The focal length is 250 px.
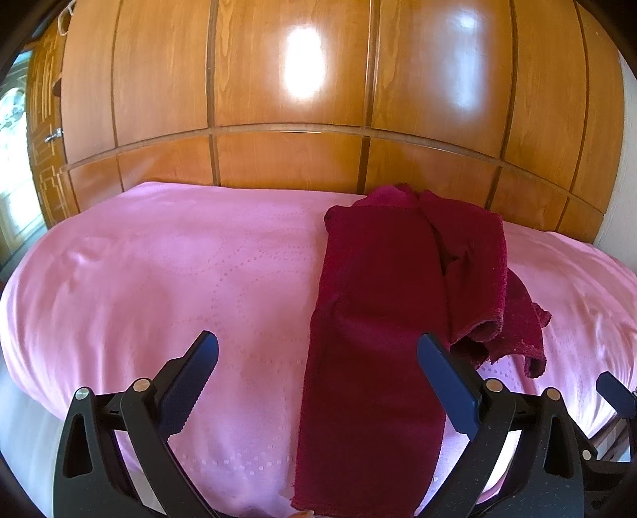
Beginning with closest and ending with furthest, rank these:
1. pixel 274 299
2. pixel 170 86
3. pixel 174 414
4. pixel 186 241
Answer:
1. pixel 174 414
2. pixel 274 299
3. pixel 186 241
4. pixel 170 86

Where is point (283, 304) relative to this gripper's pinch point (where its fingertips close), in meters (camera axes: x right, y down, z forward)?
(-0.042, 0.009, 0.135)

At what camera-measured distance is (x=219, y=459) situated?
135mm

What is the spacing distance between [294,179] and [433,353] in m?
0.551

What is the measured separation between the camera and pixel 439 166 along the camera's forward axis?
52.0 centimetres

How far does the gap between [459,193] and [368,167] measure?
0.836ft

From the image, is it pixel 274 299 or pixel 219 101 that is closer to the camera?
pixel 274 299

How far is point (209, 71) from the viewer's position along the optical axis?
1.355ft

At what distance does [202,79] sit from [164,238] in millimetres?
426

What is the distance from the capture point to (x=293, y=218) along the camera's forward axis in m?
0.410

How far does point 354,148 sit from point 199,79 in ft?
1.446

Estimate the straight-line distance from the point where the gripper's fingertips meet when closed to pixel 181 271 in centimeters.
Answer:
25.2

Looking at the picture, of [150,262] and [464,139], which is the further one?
[464,139]

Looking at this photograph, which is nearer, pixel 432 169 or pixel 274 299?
pixel 274 299

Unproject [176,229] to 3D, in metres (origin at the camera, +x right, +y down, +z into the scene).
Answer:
(-0.254, -0.062, 0.370)

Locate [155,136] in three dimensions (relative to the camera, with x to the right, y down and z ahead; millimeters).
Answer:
(-466, -361, 497)

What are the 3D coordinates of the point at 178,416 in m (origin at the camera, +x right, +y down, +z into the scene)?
(-0.052, 0.055, 0.065)

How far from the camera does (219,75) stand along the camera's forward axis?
0.424 m

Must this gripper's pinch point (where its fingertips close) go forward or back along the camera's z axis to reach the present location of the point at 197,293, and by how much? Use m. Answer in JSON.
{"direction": "forward", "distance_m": 0.137}

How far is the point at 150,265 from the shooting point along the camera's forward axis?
29.7 centimetres

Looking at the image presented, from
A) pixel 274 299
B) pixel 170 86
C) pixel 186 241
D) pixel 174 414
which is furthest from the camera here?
pixel 170 86

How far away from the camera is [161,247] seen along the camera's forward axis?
1.082 ft

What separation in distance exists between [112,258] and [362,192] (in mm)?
558

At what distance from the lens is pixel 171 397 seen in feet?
0.210

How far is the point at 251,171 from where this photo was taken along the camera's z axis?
1.854 feet

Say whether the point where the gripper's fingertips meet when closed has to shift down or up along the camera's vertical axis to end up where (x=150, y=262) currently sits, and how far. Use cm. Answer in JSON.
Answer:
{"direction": "up", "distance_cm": 3.8}

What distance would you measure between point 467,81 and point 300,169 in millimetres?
488
